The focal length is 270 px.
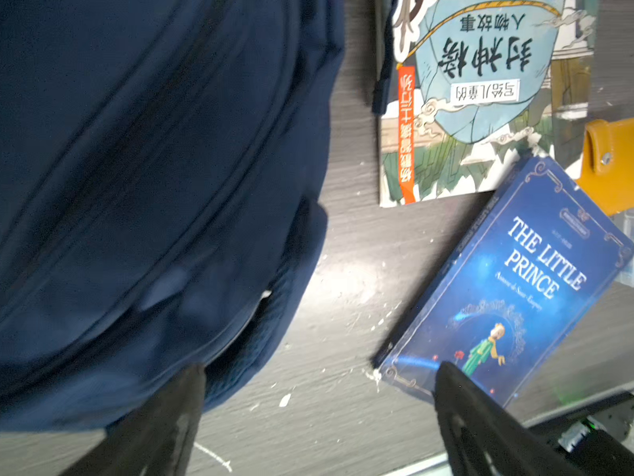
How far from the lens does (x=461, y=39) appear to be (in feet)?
0.59

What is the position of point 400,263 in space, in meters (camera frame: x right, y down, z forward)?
(0.067, 0.019, 0.215)

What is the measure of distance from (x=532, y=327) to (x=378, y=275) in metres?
0.16

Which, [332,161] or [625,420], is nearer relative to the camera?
[332,161]

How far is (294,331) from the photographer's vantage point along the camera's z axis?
0.20 metres

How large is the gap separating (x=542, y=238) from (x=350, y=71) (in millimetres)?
198

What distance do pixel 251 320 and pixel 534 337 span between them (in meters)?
0.26

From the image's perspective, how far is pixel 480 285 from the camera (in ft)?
0.72

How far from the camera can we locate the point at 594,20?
0.659ft

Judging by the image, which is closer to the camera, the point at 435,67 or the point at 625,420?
the point at 435,67

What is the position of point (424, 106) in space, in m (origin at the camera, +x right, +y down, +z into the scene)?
(0.075, -0.086, 0.183)

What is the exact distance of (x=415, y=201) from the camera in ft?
0.65

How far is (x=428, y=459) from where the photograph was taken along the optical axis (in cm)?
29.0

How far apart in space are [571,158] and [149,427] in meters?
0.31

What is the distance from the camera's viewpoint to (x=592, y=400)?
0.34 m

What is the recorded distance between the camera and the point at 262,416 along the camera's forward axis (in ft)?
0.72

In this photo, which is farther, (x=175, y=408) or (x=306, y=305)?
(x=306, y=305)

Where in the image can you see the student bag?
[90,206]
